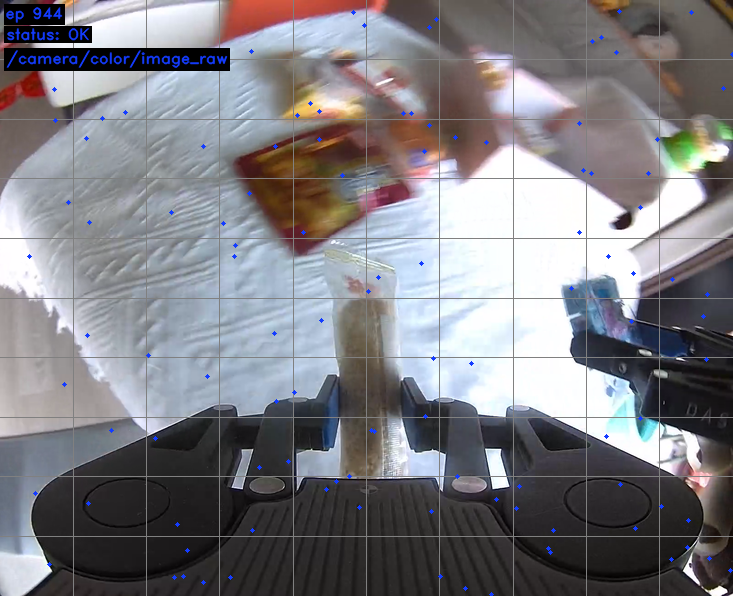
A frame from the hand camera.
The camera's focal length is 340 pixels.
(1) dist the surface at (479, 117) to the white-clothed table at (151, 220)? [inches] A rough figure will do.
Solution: roughly 13 inches
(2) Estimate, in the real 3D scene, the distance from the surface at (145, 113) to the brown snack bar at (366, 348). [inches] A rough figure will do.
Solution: roughly 12 inches
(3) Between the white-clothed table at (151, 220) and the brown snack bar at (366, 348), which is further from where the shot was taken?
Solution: the white-clothed table
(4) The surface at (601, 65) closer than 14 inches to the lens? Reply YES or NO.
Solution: NO
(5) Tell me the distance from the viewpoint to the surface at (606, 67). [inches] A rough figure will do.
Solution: roughly 31 inches
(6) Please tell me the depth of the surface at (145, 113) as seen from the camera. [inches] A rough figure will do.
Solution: roughly 9 inches
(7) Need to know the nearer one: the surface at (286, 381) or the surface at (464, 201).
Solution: the surface at (286, 381)
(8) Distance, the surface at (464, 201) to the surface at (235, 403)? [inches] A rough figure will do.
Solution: roughly 11 inches
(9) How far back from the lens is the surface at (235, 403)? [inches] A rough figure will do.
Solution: roughly 8 inches
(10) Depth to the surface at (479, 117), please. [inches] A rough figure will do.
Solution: roughly 12 inches
